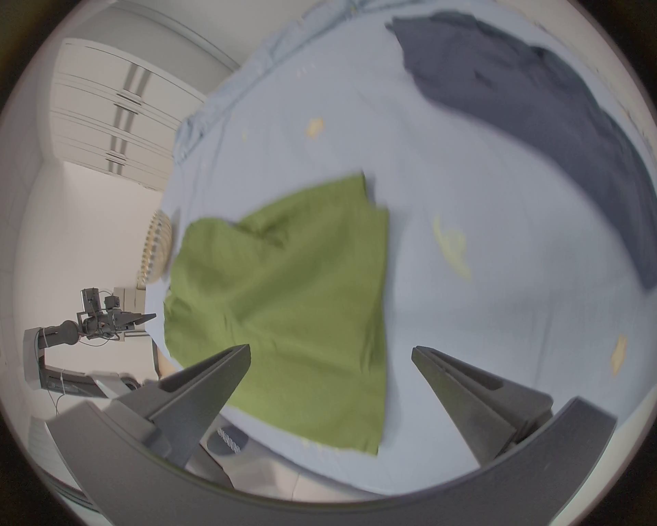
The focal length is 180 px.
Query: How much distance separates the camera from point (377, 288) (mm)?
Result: Maybe 142 millimeters.
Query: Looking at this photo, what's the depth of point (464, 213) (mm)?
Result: Around 116 millimeters.
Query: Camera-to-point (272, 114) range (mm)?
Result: 282 millimeters, roughly.
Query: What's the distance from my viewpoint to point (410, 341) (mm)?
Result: It's roughly 125 millimeters from the lens.
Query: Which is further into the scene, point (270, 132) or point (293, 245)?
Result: The farther one is point (270, 132).
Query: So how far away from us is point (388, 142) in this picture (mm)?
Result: 156 millimeters from the camera.
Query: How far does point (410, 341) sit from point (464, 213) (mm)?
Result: About 109 millimeters apart.
